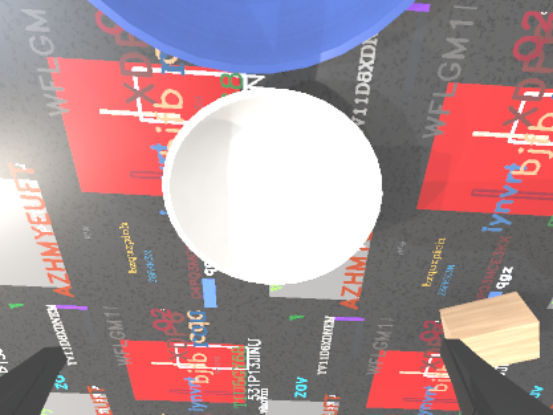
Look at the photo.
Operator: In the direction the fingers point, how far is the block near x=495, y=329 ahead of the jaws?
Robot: 7.9 cm forward.
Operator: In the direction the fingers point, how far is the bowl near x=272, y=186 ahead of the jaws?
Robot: 9.9 cm forward.
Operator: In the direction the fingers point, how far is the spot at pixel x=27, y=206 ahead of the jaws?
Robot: 10.4 cm forward.
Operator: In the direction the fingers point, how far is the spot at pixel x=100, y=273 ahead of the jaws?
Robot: 10.3 cm forward.
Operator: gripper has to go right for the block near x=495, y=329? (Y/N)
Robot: Y
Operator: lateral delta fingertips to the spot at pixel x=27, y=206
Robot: 12.9 cm to the left, approximately.
